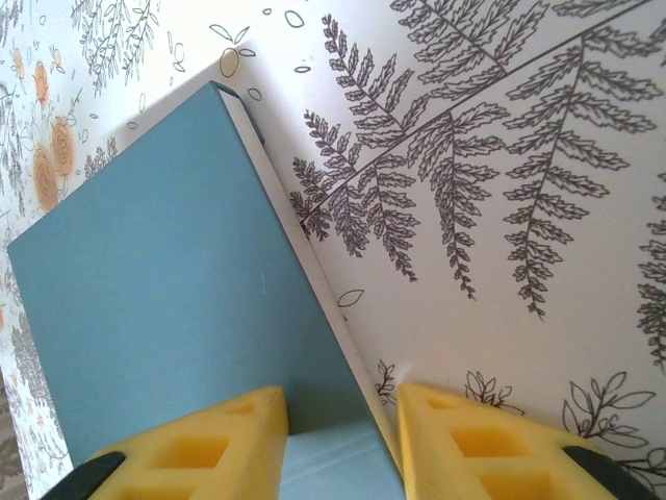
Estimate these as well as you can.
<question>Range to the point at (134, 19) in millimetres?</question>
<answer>approximately 144 mm</answer>
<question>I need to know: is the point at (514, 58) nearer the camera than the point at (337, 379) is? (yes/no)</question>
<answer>yes</answer>
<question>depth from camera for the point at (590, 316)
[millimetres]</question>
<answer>approximately 67 mm</answer>
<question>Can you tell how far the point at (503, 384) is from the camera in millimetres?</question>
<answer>approximately 78 mm</answer>
